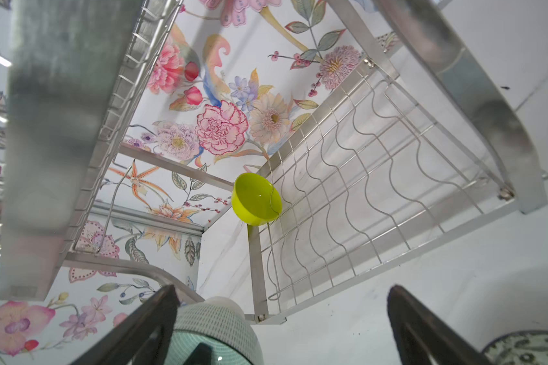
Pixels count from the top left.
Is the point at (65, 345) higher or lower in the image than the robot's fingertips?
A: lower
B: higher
A

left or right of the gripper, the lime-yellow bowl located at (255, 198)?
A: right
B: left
B

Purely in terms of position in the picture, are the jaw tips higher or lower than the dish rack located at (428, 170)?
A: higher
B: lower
B

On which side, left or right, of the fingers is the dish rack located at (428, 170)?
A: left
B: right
B

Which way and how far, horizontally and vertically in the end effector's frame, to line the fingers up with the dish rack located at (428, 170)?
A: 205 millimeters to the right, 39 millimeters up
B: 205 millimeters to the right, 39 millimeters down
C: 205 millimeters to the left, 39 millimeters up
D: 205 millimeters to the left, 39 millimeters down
B

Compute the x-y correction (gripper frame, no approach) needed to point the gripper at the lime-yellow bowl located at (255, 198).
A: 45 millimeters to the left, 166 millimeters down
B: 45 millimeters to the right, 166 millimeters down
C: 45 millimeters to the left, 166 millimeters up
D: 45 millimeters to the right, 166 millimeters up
A

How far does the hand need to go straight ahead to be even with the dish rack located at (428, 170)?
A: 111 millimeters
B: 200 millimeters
B

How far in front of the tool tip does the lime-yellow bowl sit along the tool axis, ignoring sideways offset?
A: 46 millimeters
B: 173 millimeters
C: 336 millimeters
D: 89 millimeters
C

